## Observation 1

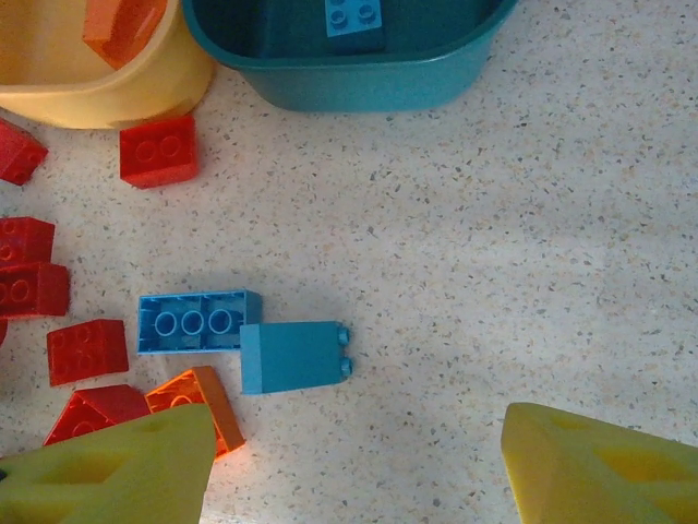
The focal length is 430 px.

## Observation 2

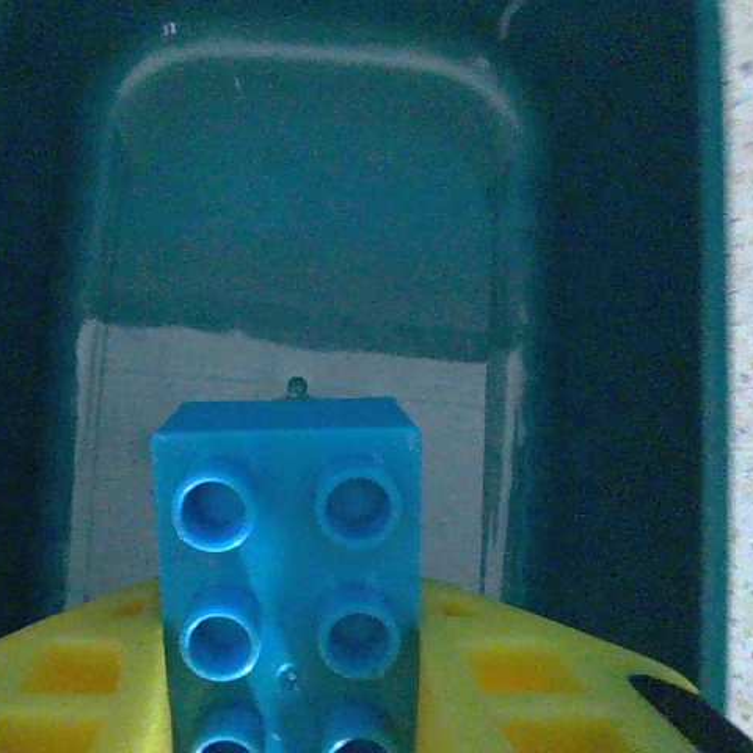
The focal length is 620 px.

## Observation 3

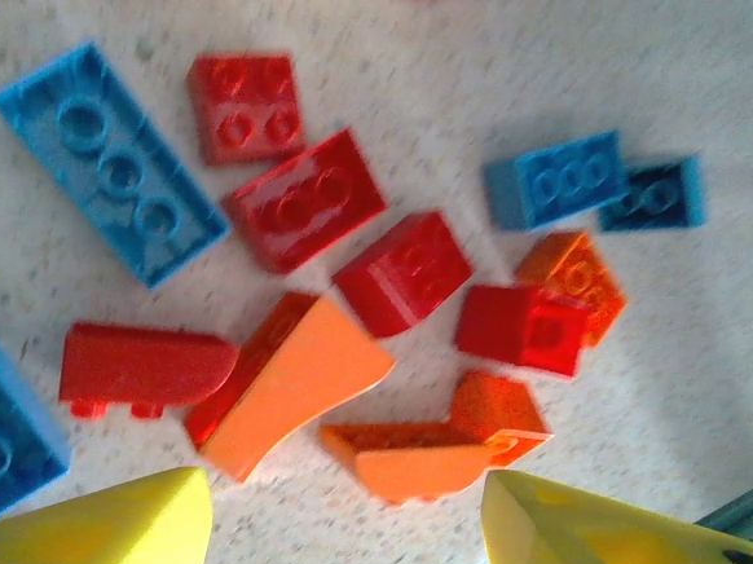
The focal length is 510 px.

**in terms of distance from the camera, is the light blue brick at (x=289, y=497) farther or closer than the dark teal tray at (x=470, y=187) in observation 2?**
closer

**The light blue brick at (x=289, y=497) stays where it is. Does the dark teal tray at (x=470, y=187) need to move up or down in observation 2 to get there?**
down

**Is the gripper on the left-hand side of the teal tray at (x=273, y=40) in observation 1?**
Nope

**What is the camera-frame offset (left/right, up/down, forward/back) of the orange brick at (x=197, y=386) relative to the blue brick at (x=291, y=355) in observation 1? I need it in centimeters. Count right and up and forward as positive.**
(-5.3, -2.2, +2.4)

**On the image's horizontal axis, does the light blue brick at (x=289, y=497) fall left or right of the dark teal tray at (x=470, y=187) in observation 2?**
left

